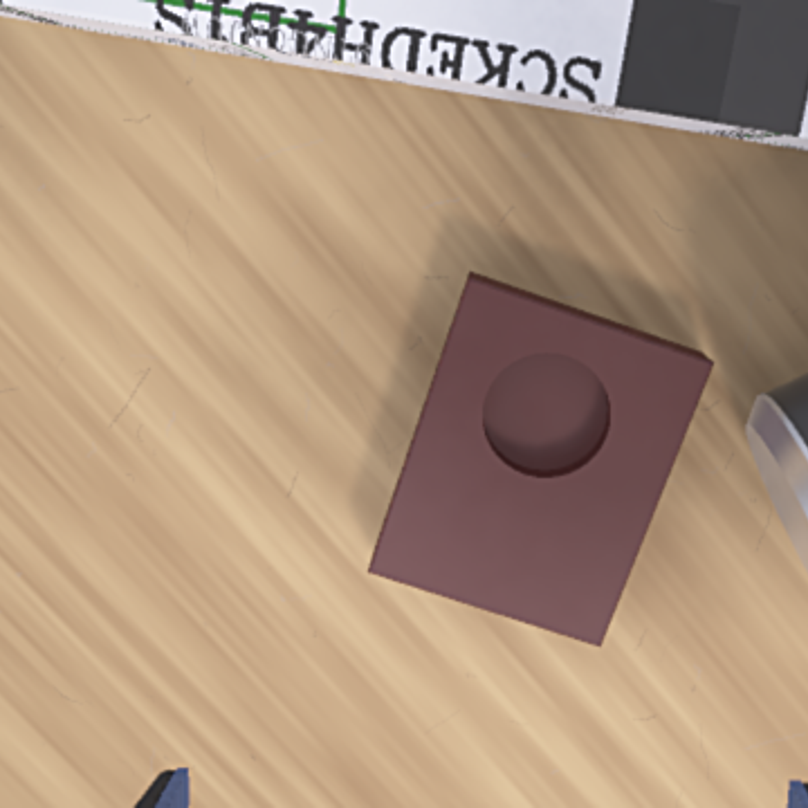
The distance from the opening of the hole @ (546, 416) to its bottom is 0.2 inches.
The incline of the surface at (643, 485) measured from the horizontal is 0 degrees.
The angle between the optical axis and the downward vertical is 14 degrees.
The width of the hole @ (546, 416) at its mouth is 1.0 inches.
